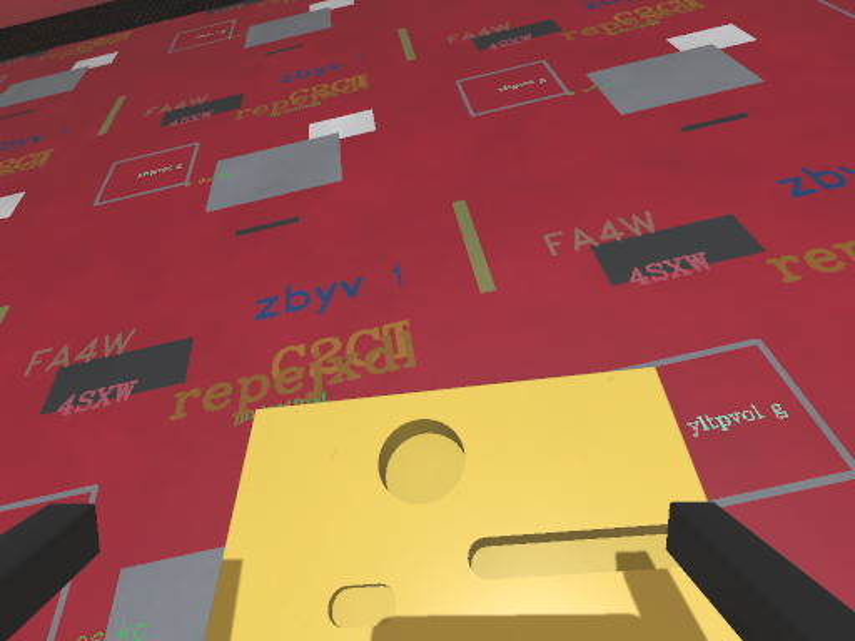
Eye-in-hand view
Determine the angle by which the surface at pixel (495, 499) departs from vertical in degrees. ~90 deg
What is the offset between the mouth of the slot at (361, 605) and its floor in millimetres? ~4 mm
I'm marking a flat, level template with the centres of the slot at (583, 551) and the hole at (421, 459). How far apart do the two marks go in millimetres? ~55 mm
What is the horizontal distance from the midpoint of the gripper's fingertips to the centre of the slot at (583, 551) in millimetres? ~43 mm
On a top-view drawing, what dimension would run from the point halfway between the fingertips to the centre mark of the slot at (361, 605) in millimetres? ~21 mm
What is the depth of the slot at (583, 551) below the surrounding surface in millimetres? ~11 mm
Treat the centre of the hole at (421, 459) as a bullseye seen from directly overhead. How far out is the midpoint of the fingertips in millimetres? ~38 mm
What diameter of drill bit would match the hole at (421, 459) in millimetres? ~29 mm
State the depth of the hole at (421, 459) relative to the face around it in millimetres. ~12 mm
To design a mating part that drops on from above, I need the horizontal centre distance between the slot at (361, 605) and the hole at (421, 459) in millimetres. ~45 mm
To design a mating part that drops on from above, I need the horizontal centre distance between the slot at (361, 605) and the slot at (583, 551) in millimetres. ~64 mm
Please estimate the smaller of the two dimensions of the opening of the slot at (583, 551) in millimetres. ~11 mm
